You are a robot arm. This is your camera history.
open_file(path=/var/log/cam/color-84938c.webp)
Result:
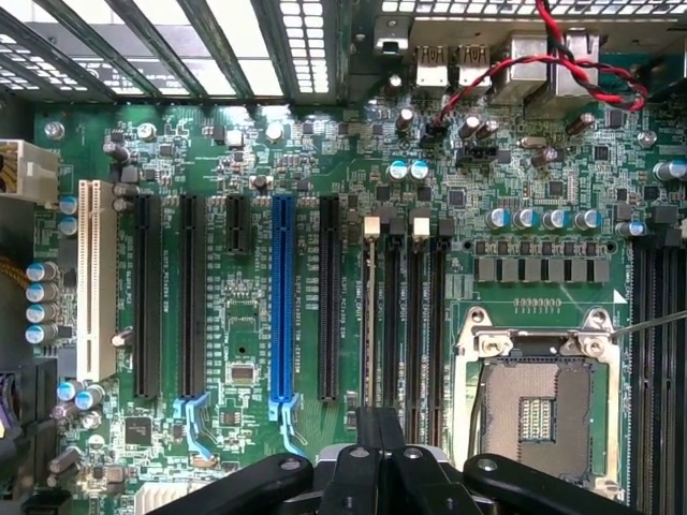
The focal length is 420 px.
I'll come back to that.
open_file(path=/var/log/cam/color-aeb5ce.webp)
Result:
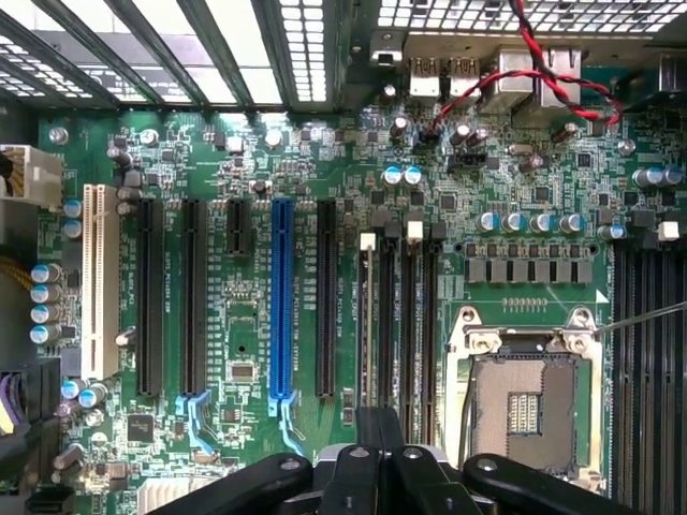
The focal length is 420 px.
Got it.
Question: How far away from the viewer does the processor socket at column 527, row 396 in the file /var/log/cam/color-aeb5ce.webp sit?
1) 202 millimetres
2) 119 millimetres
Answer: 1)

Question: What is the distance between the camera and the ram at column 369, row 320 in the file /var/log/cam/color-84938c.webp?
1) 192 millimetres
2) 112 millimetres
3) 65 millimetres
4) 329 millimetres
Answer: 1)

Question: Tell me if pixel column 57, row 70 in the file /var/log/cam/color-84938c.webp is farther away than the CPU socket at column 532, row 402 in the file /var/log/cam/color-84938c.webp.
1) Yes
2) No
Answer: 2)

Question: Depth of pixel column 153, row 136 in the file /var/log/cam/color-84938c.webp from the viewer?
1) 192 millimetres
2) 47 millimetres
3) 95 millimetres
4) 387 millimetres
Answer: 1)

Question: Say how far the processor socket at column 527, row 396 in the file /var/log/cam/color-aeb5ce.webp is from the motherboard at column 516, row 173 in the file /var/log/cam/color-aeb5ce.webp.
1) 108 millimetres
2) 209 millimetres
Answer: 1)

